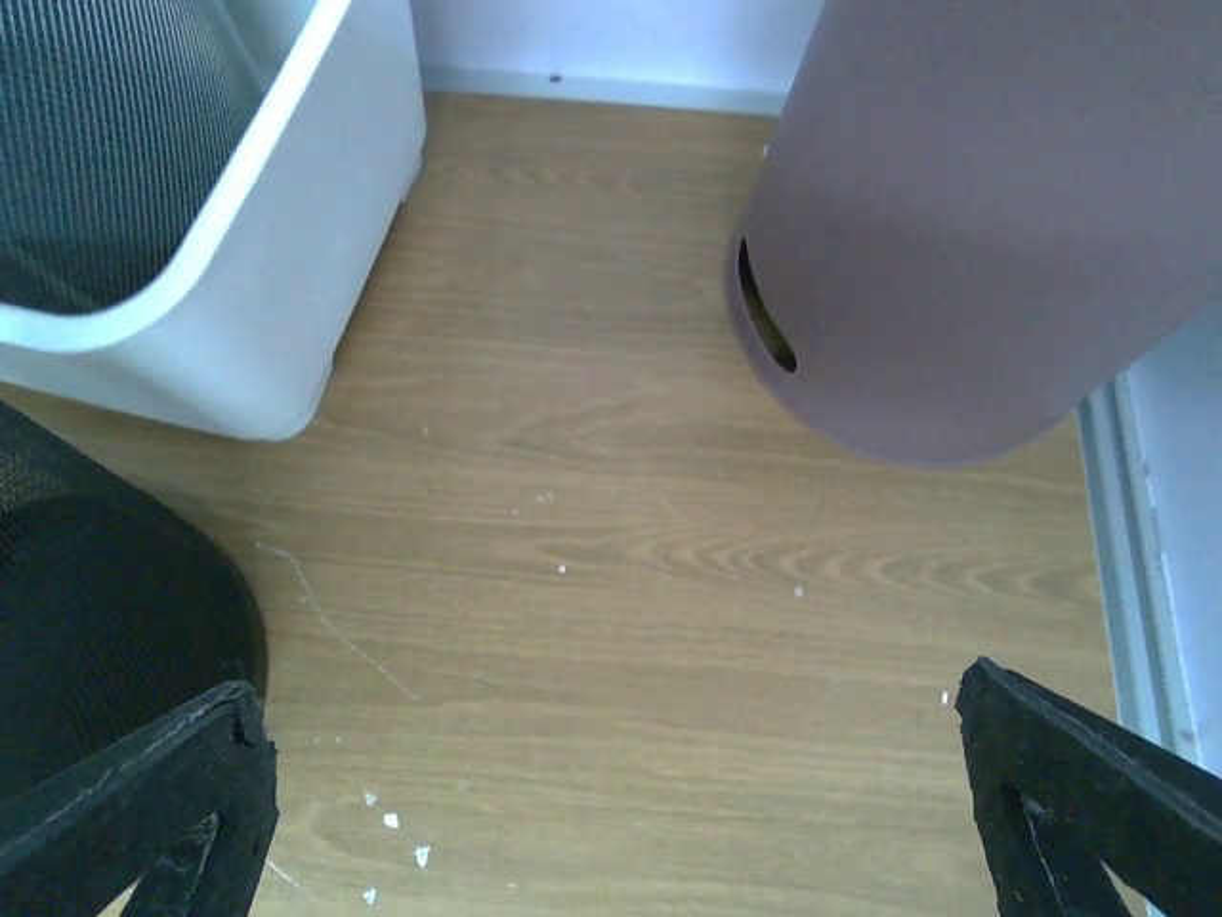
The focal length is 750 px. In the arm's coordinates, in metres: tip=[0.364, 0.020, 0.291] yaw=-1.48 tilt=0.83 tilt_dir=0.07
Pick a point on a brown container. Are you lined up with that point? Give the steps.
Brown container: pixel (982, 220)
Going straight down, the gripper lands at: (601, 740)
Gap right in the image ~ 0.131 m
Gap up in the image ~ 0.167 m
Image right, in the arm's axes = (cos(yaw), sin(yaw)) = (cos(-1.48), sin(-1.48)) = (0.091, -0.996)
Image up, in the arm's axes = (-sin(yaw), cos(yaw)) = (0.996, 0.091)
Move = gap right * image right + gap up * image up = 0.131 * (0.091, -0.996) + 0.167 * (0.996, 0.091) = (0.178, -0.115) m
New position = tip + move = (0.364, 0.020) + (0.178, -0.115) = (0.542, -0.095) m
Distance to move = sqrt(0.178**2 + (-0.115)**2) = 0.212 m
Lined up (within 0.02 m)? 0.212 >= 0.02, so no
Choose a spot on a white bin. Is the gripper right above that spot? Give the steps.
White bin: pixel (222, 348)
Going straight down, the gripper lands at: (601, 740)
Gap right in the image ~ -0.146 m
Gap up in the image ~ 0.139 m
Image right, in the arm's axes = (cos(yaw), sin(yaw)) = (cos(-1.48), sin(-1.48)) = (0.091, -0.996)
Image up, in the arm's axes = (-sin(yaw), cos(yaw)) = (0.996, 0.091)
Move = gap right * image right + gap up * image up = -0.146 * (0.091, -0.996) + 0.139 * (0.996, 0.091) = (0.125, 0.158) m
New position = tip + move = (0.364, 0.020) + (0.125, 0.158) = (0.489, 0.178) m
Distance to move = sqrt(0.125**2 + 0.158**2) = 0.201 m
Lined up (within 0.02 m)? 0.201 >= 0.02, so no
